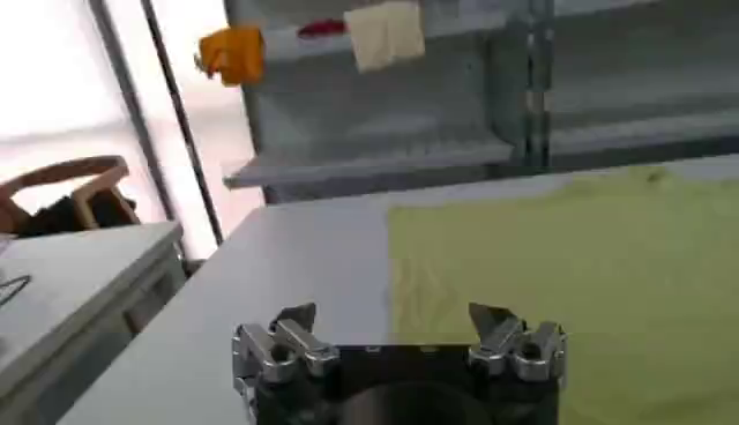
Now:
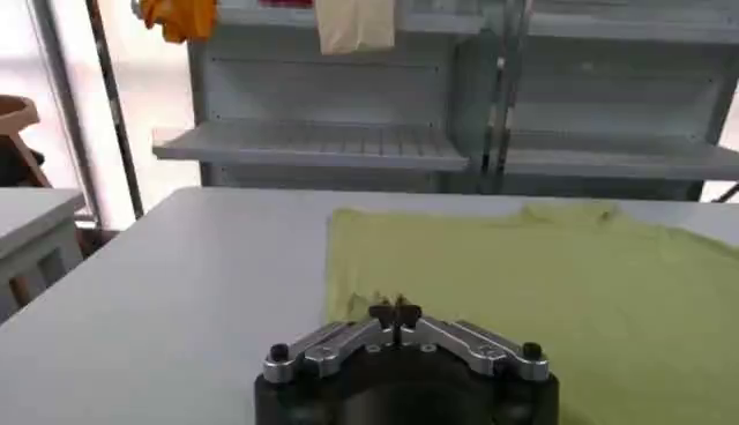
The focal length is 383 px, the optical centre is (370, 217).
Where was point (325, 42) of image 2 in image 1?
[361, 62]
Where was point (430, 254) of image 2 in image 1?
[479, 235]
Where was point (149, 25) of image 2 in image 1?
[210, 75]
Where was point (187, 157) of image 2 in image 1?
[253, 184]
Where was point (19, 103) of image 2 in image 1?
[113, 160]
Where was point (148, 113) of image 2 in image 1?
[216, 150]
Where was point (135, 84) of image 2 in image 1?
[204, 127]
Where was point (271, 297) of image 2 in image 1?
[347, 283]
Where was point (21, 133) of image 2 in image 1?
[118, 185]
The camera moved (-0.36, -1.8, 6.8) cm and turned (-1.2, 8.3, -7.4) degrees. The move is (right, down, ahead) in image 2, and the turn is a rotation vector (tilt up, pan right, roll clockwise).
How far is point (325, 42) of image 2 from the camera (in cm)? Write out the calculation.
In image 1: (361, 62)
Lens distortion: small
Without the rotation = (361, 62) rotated by (1.2, -8.3, 7.4) degrees = (326, 47)
Parallax in y = 47 - 42 = 5 px, too small to triangulate
Depth ~ 94.4 cm
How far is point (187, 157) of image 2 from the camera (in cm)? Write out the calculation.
In image 1: (253, 184)
Lens distortion: small
Without the rotation = (253, 184) rotated by (1.2, -8.3, 7.4) degrees = (195, 154)
Parallax in x = 195 - 187 = 8 px, too small to triangulate
Depth ~ 106.7 cm
